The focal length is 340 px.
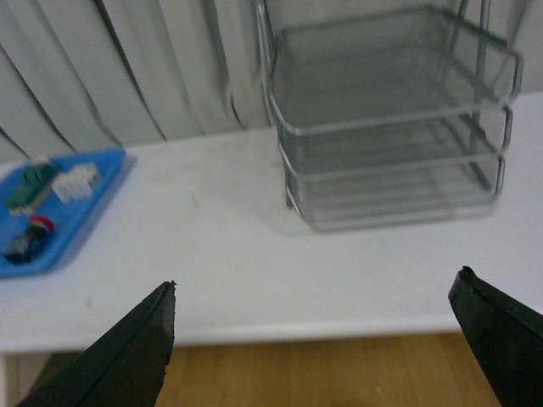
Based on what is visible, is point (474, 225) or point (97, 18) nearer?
point (474, 225)

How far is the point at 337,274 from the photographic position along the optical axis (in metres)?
0.413

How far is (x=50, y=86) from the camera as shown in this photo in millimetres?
688

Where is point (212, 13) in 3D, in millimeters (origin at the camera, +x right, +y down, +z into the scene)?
(-102, -334, 574)

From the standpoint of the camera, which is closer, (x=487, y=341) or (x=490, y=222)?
(x=487, y=341)

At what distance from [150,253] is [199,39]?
37.8 centimetres

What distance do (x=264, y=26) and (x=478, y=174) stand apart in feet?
1.210

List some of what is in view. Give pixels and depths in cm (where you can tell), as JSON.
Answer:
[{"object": "rack", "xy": [389, 121]}, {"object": "button", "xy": [26, 237], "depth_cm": 51.6}]

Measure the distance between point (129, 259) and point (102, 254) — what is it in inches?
2.04

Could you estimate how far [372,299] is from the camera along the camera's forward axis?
1.246 ft

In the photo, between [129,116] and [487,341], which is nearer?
[487,341]

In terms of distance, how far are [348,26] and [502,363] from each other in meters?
0.668

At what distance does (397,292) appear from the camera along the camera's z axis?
14.98 inches

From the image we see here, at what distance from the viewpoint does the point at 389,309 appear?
367mm

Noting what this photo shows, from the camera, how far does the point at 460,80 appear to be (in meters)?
0.457

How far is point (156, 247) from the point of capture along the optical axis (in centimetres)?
50.7

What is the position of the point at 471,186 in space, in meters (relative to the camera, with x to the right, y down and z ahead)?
(0.289, -0.031, 0.487)

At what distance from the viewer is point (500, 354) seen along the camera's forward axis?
8.1 centimetres
